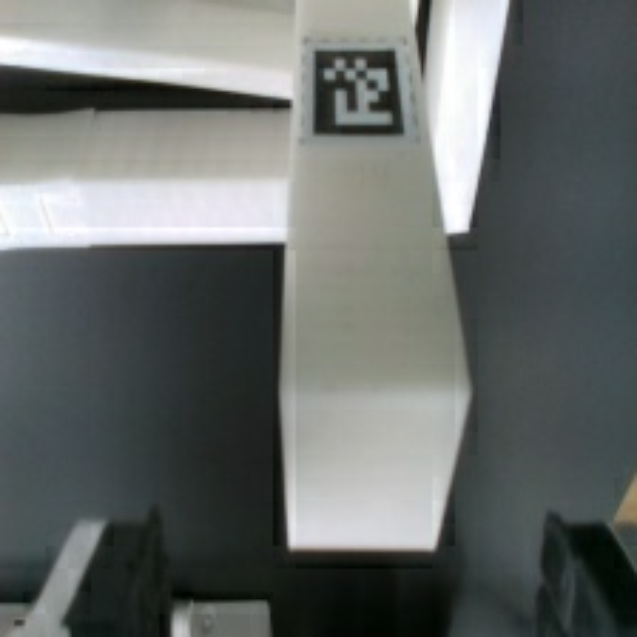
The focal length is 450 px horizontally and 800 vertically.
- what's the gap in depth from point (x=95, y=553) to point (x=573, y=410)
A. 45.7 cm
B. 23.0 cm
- B
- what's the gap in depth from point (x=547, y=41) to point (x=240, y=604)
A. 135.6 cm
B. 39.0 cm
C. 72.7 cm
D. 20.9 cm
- D
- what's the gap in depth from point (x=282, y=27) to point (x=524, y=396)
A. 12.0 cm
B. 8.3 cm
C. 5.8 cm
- A
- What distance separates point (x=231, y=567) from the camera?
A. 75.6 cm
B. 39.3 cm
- B
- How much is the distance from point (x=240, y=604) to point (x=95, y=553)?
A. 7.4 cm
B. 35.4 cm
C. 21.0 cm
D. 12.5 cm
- B
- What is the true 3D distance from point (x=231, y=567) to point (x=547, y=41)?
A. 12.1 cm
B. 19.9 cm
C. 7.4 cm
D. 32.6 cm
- D
